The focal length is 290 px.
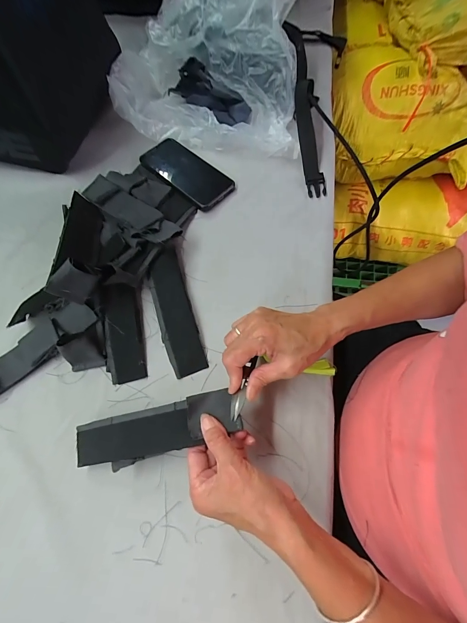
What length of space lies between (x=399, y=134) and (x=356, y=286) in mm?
510

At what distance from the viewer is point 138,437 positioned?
31.4cm

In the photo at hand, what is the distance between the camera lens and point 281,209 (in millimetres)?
474

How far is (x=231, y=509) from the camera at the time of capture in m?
0.245

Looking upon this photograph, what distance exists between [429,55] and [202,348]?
31.25 inches

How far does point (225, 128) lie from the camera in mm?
490

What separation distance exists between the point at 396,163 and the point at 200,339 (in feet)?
2.466

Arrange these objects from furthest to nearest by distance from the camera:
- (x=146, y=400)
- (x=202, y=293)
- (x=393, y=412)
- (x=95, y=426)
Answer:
1. (x=202, y=293)
2. (x=146, y=400)
3. (x=95, y=426)
4. (x=393, y=412)

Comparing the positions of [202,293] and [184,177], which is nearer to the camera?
[202,293]

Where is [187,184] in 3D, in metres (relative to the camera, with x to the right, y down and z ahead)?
(-0.076, -0.208, 0.477)

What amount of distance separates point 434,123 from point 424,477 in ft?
2.693

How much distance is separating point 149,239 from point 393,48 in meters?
0.818

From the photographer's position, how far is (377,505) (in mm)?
297

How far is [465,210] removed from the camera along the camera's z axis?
846 mm

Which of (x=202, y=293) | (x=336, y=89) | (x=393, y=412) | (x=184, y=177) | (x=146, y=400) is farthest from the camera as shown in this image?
(x=336, y=89)

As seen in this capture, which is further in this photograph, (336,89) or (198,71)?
(336,89)

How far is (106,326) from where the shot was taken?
39.0cm

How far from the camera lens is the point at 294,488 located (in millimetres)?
327

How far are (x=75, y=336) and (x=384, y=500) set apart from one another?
0.392 m

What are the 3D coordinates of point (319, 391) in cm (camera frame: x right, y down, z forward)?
(10.7, 10.0, 36.4)

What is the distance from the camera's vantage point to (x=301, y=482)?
0.330 meters

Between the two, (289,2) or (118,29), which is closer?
(289,2)

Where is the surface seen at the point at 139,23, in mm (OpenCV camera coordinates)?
(-189, -578, 585)
